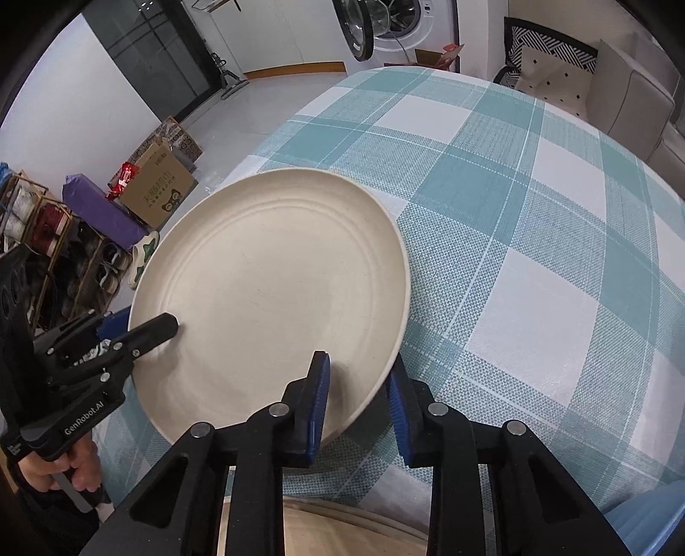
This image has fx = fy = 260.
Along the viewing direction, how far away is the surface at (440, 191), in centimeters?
16.5 centimeters
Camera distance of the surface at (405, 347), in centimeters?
13.5 centimeters
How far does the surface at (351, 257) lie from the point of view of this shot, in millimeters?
150 millimeters
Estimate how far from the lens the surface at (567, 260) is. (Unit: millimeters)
129 millimeters
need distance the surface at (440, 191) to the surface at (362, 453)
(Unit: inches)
6.7 inches
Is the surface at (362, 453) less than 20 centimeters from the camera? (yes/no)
Yes
